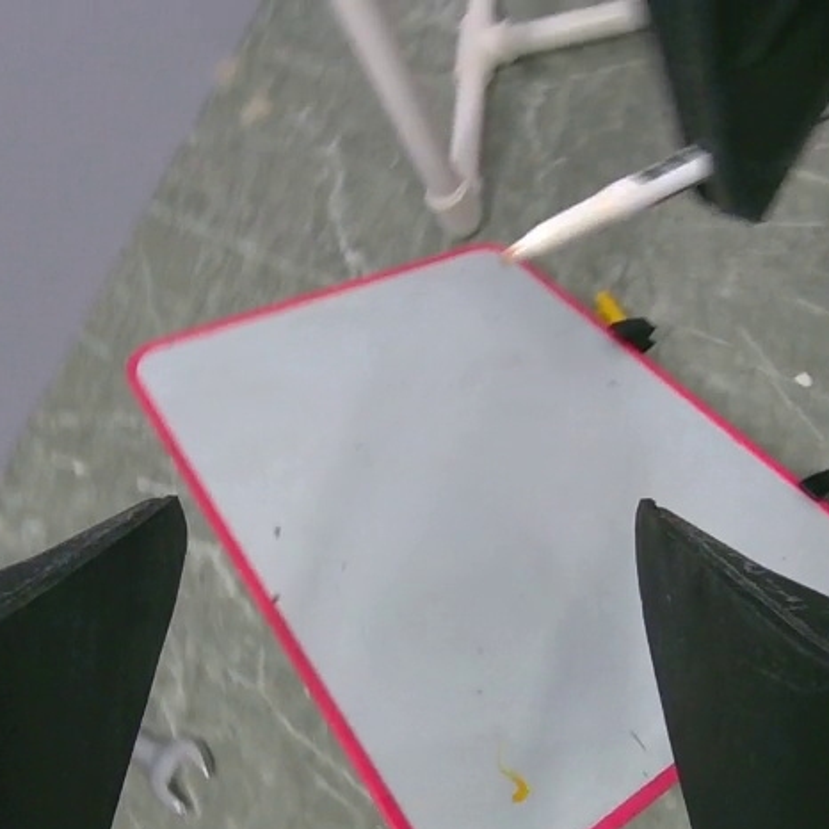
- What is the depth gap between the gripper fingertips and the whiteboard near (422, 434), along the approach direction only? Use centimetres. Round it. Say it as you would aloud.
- Eighteen centimetres
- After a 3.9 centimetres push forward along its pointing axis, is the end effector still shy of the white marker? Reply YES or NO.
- YES
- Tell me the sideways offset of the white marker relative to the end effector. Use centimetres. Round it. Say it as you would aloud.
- Right seven centimetres
